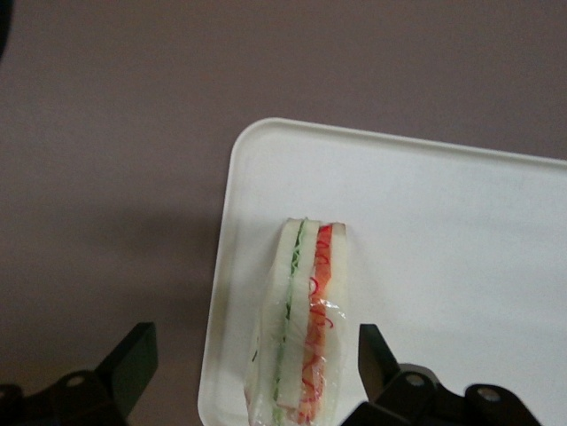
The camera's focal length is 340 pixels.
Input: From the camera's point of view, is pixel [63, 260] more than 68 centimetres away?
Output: no
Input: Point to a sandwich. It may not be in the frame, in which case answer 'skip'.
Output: [306, 323]
